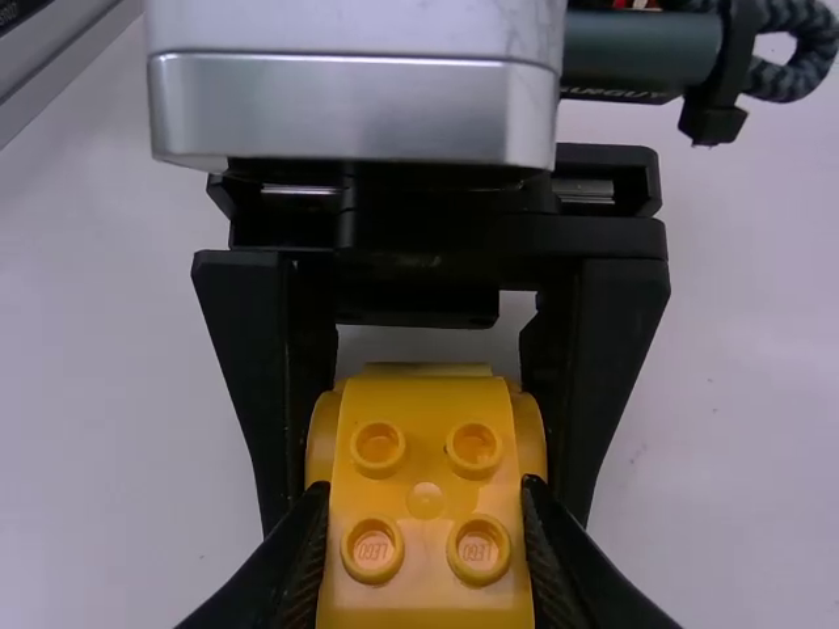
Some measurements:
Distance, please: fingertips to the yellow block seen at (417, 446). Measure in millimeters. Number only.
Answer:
13
